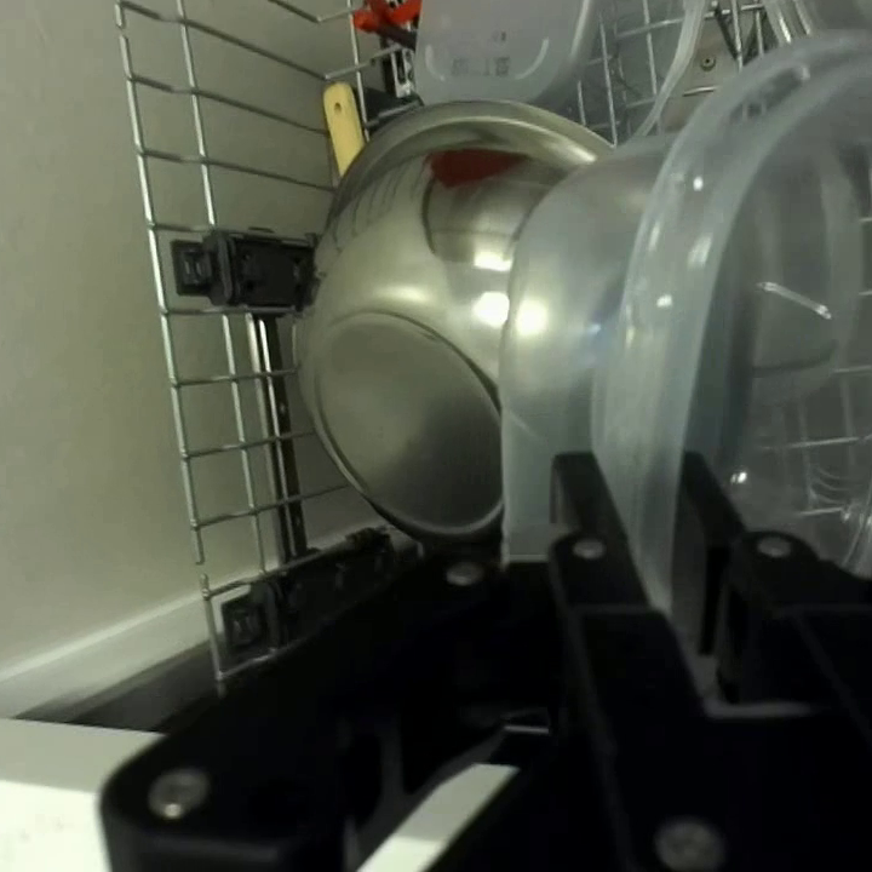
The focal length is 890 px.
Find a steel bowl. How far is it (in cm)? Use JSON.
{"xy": [447, 183], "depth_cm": 44.2}
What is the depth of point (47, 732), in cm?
30.5
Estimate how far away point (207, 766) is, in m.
0.086
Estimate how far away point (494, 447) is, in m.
0.420
